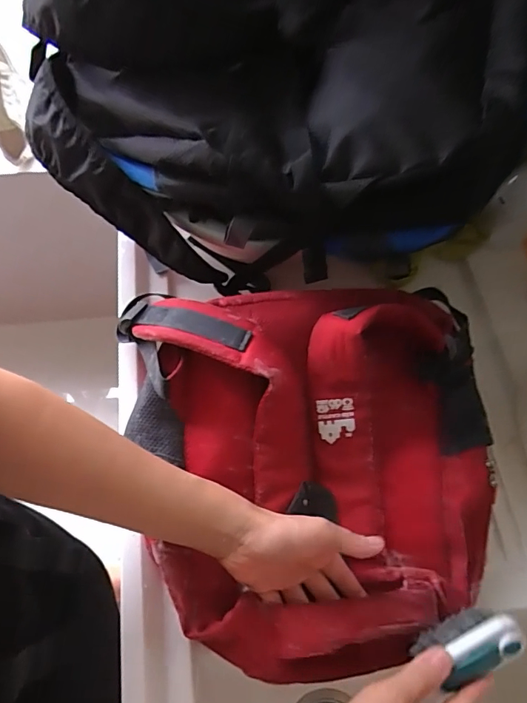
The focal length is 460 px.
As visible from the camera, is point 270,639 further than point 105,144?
No

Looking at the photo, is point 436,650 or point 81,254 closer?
point 436,650

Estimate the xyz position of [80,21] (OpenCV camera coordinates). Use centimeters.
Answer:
(-17.2, -30.6, 44.0)

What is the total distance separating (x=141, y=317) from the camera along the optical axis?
43.6 cm

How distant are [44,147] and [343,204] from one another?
32.2 cm

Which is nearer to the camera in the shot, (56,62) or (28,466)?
(28,466)

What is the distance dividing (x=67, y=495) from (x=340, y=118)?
36.8 centimetres

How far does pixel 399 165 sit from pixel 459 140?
4.6cm

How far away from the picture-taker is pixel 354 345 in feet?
1.381

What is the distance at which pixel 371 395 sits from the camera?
1.472 feet

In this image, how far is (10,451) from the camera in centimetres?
29.9

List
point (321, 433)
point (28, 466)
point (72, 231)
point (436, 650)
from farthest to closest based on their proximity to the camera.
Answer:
point (72, 231) → point (321, 433) → point (436, 650) → point (28, 466)

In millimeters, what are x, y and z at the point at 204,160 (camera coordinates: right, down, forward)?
(-51, -160, 399)

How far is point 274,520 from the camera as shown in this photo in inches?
14.62

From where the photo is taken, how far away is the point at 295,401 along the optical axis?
41.3 cm

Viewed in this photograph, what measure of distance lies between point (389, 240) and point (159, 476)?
11.35 inches

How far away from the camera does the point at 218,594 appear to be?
399 mm

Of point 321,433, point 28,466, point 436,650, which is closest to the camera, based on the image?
point 28,466

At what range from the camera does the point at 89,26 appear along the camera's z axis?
443 mm

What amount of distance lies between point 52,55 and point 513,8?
435 mm

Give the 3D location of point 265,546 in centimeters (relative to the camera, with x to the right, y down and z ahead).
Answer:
(0.1, 15.9, 36.2)

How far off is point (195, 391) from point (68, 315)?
1.251 m

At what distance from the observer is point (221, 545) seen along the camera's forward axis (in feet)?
1.197
